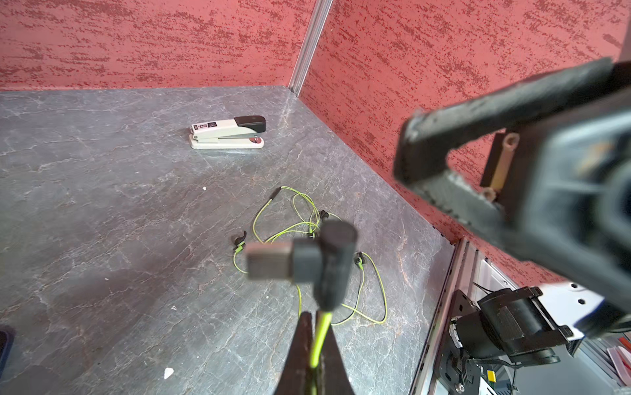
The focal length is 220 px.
What is the distance between the camera and the grey-and-black stapler seen at (228, 133)? I need it in metres. Answer: 0.446 metres
What depth would a depth sensor at the camera report for pixel (61, 288)? I need it in metres. Answer: 0.233 metres
Compute the norm of the vector from the grey-and-black stapler seen at (228, 133) to pixel (135, 278). I need it in metres. Answer: 0.281 metres
If I'm looking through this camera, how far away is pixel (135, 278)? I need it in metres. Answer: 0.265 metres
